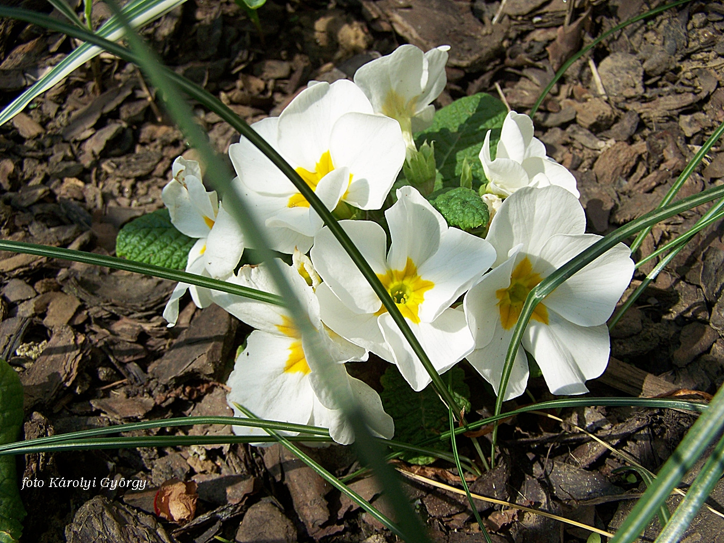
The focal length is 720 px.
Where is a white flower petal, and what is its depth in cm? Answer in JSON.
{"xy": [269, 383], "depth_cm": 12.5}
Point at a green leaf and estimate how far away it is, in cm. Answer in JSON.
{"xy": [420, 411], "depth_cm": 13.3}
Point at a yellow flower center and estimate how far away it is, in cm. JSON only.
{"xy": [520, 295], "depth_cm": 12.1}
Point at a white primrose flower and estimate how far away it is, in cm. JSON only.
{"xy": [561, 312], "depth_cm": 11.8}
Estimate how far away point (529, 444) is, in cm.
13.6
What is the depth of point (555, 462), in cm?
13.4
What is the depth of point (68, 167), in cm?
18.8
